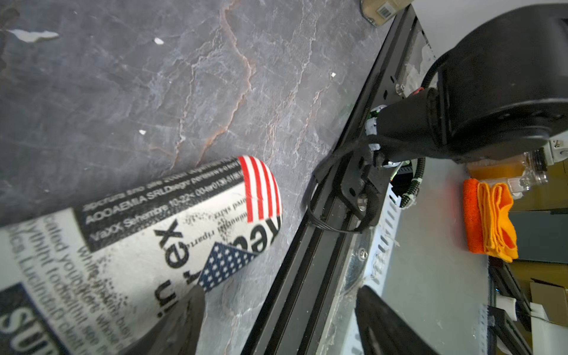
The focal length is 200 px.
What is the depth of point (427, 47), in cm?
38.1
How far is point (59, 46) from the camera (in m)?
0.101
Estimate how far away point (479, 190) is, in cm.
38.8
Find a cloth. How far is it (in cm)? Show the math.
Position in the image: (488, 202)
Endpoints: (464, 223), (509, 218)
Span in the image = √((509 - 464)² + (223 - 218)²) = 45 px
Real span ≈ 8.3 cm
Distance = focal length × real span / span in the image = 200 × 8.3 / 45 = 36.9 cm
